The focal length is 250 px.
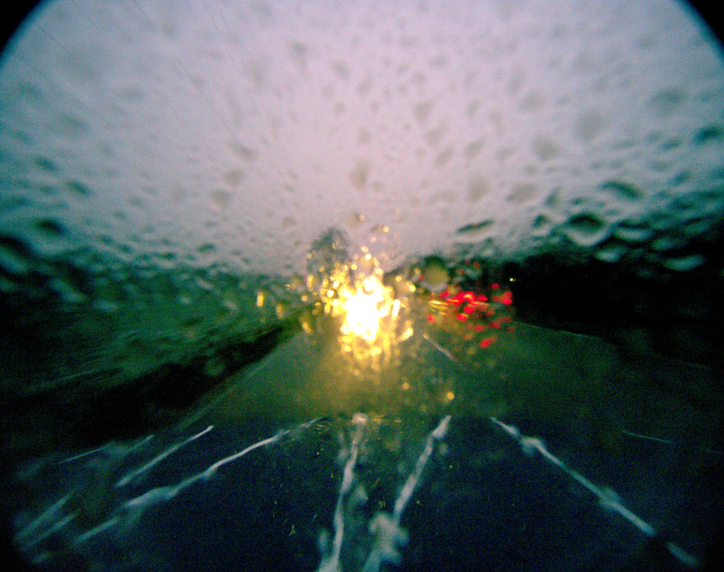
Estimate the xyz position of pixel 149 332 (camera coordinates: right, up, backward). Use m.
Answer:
(-18.39, -3.76, -21.88)

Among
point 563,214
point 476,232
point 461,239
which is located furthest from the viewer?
point 461,239

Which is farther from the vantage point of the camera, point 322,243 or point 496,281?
point 322,243

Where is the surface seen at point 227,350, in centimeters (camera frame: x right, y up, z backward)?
(-320, -145, -597)

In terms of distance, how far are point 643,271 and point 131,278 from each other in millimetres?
15079

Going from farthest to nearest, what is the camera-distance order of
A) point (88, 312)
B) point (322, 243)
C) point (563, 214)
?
point (322, 243) → point (563, 214) → point (88, 312)

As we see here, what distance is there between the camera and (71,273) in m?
4.43

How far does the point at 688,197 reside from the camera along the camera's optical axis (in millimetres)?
8848

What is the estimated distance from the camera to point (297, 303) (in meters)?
54.2

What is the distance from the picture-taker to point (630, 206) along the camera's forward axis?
380 inches

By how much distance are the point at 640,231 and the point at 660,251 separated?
3.30 ft

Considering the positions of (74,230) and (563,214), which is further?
(563,214)

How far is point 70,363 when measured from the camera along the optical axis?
460 cm

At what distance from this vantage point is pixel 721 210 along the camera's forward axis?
759cm

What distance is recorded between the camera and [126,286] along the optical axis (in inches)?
205

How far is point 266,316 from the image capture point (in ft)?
105

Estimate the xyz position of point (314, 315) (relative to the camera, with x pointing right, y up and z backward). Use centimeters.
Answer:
(-280, -154, -1456)

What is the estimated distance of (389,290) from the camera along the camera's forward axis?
64.4m

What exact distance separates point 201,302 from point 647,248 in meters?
74.8

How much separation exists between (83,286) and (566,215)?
2706 centimetres

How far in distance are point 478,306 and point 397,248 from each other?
5146 mm

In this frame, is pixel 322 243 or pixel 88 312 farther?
pixel 322 243

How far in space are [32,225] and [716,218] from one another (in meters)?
16.3
